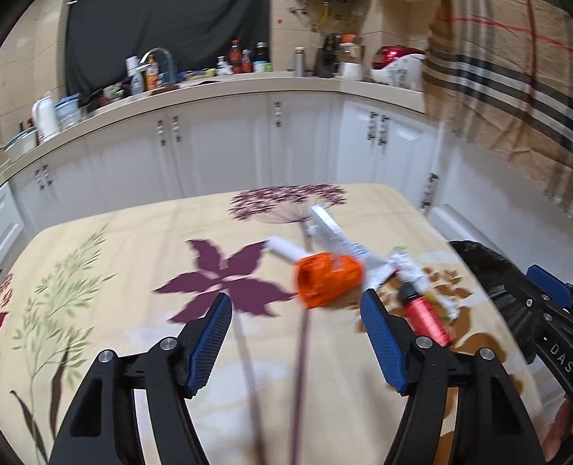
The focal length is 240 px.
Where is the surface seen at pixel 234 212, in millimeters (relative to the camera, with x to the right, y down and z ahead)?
(-72, -27, 316)

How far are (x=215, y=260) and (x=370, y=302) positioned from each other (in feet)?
0.60

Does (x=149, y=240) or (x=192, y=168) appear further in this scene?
(x=192, y=168)

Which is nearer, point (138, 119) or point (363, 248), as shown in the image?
point (363, 248)

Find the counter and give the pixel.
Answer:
(100, 324)

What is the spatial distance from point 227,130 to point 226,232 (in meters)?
0.80

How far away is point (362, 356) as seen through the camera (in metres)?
0.15

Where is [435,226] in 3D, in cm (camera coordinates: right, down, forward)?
(45.4, -2.0, 61.4)

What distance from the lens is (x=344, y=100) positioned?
947 mm

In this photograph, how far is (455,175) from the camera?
1.648ft

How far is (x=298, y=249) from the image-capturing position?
0.782 ft

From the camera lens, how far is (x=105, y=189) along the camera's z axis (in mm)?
872

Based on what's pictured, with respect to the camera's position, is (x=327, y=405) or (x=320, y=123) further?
(x=320, y=123)

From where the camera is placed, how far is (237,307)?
196 mm

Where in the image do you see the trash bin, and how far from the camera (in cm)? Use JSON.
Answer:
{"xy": [480, 256], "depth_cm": 35.3}

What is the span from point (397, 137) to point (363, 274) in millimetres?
693

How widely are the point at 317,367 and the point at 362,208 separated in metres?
0.23

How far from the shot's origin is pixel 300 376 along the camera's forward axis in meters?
0.15

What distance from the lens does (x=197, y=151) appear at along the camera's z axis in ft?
3.09

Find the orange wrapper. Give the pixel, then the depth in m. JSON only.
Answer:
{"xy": [326, 279], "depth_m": 0.180}
